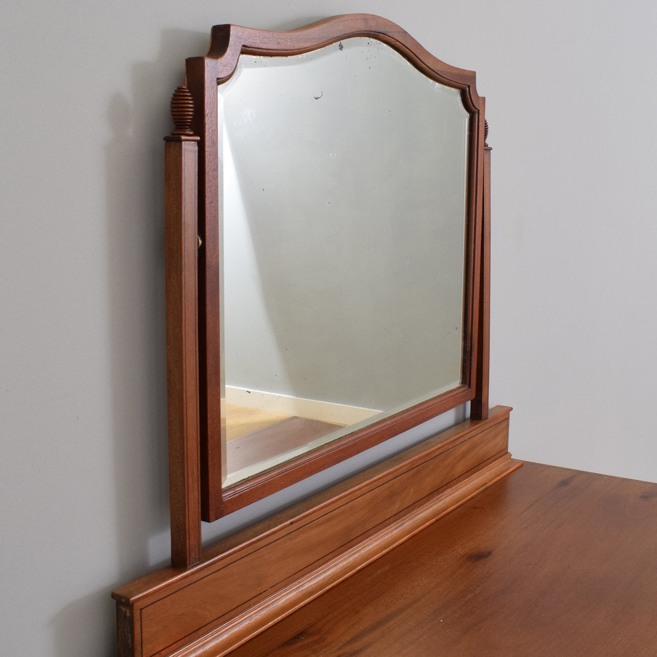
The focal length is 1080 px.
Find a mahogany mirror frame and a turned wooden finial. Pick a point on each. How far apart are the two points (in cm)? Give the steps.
Mahogany mirror frame: at (204, 278), depth ≈ 126.0 cm
Turned wooden finial: at (182, 111), depth ≈ 121.4 cm
Gap in the image plane ≈ 18.8 cm
Depth gap = 126.0 − 121.4 = 4.6 cm
Total distance = √(gap in the image plane² + depth gap²) = √(18.8² + 4.6²) = 19.4 cm
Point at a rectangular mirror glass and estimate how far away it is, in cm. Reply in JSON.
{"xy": [336, 248], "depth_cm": 151.1}
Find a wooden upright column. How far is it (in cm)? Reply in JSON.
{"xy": [184, 333], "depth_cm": 123.7}
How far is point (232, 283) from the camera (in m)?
1.313
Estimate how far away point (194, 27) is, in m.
1.269
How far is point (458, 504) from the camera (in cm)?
177.9
